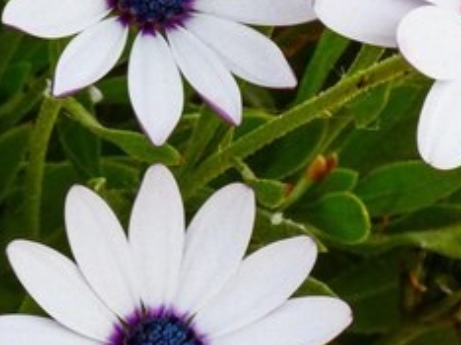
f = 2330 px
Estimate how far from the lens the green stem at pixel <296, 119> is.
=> The camera is 34.4 cm from the green stem at pixel <296, 119>.
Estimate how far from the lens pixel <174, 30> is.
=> The camera is 34.4 cm from pixel <174, 30>.
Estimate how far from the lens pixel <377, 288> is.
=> The camera is 44.4 cm from pixel <377, 288>.
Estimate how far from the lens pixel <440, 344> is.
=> The camera is 45.1 cm from pixel <440, 344>.
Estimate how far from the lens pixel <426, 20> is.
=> The camera is 31.0 cm from pixel <426, 20>.
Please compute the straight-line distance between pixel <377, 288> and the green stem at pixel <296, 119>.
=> About 10.9 cm, straight-line.
